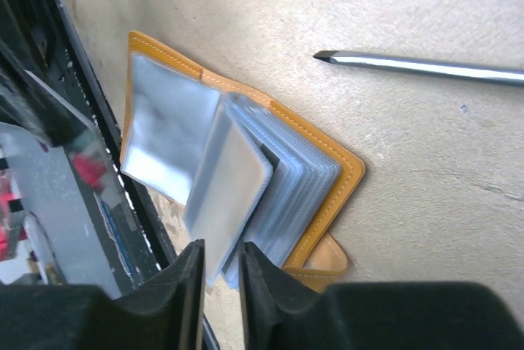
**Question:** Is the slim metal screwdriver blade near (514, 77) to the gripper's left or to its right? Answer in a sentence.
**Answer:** Relative to the end effector, the slim metal screwdriver blade near (514, 77) falls on the right.

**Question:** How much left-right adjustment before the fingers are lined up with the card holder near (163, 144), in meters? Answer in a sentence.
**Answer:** The left/right displacement of the card holder near (163, 144) relative to the tool tip is 0.039 meters left.

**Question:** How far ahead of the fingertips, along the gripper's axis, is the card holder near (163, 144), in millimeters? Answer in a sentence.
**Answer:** The remaining forward travel before the fingers are even with the card holder near (163, 144) is 74 millimeters.

